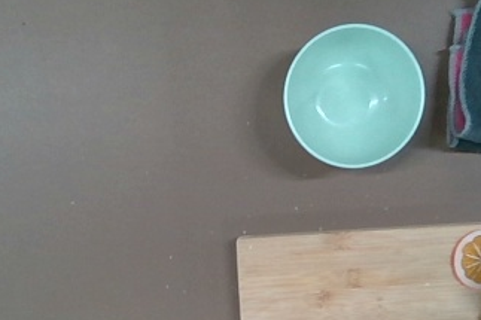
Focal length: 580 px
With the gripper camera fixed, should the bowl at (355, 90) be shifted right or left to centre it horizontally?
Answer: left
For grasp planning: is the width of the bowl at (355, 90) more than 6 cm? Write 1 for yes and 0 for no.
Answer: 1
